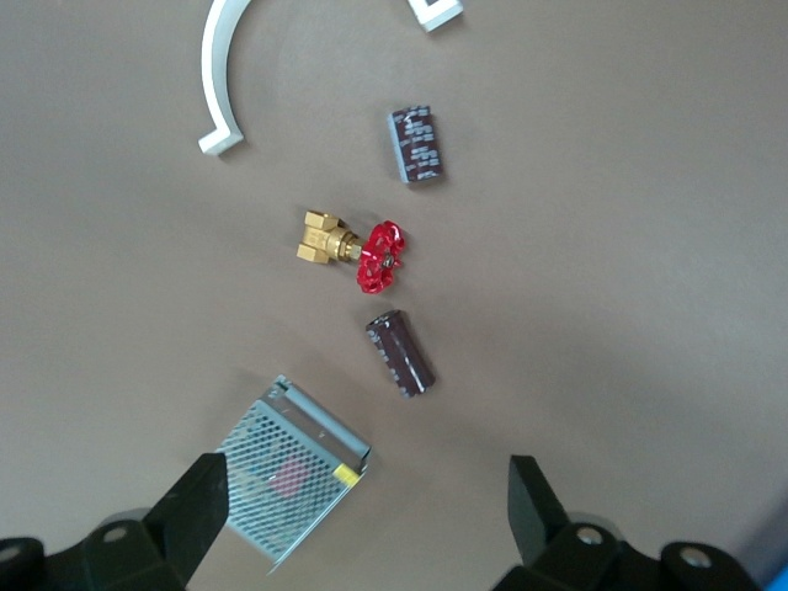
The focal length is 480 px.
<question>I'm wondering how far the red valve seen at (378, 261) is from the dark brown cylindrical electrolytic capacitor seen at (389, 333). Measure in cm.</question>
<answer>5.7 centimeters</answer>
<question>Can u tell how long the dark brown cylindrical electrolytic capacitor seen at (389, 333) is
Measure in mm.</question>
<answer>64 millimeters</answer>
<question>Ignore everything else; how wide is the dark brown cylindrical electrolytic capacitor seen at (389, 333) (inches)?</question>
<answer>1.0 inches</answer>
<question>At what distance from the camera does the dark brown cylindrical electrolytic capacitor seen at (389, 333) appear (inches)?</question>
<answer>13.6 inches</answer>
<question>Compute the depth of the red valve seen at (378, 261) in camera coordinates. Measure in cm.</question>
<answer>31.8 centimeters</answer>
